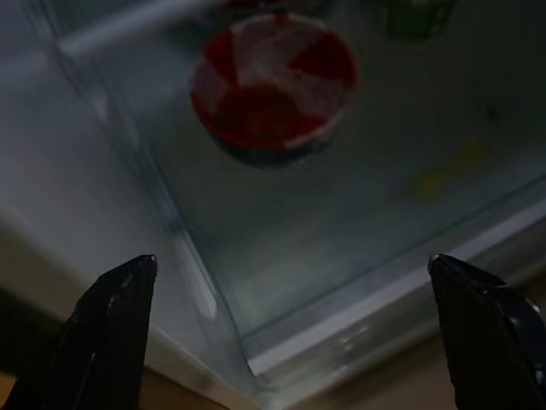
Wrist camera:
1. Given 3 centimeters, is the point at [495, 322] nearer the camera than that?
Nope
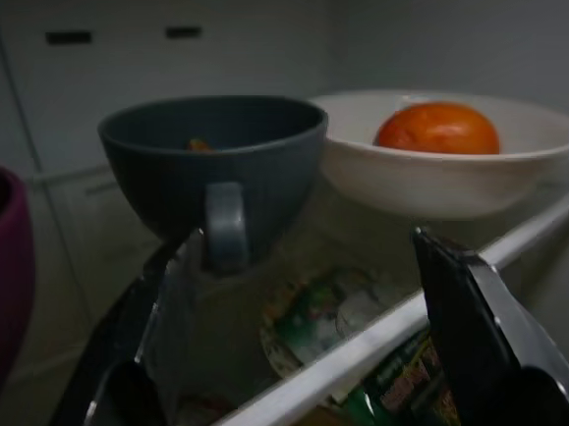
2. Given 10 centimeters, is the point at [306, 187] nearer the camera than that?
Nope
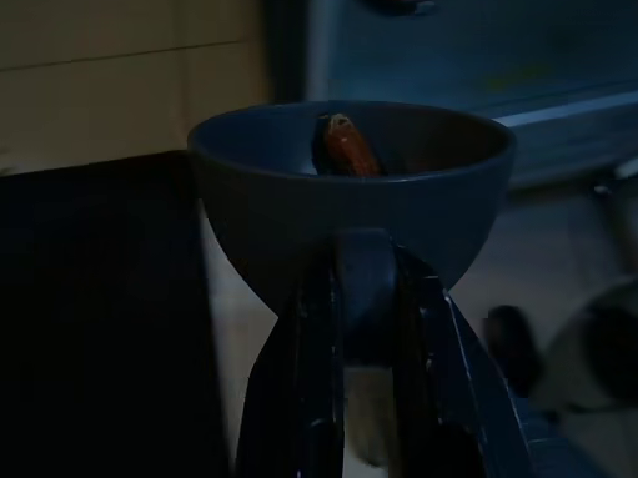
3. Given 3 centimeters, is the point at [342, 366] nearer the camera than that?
Nope
